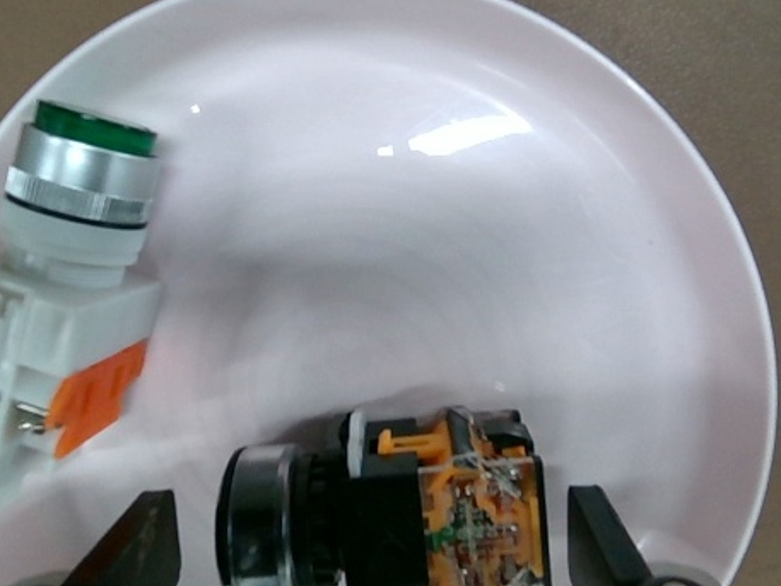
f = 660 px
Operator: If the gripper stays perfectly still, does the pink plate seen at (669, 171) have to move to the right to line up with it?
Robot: No.
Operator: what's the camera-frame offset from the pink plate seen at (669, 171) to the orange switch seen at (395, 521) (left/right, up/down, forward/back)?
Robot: Left 5.7cm, down 7.2cm, back 0.2cm.
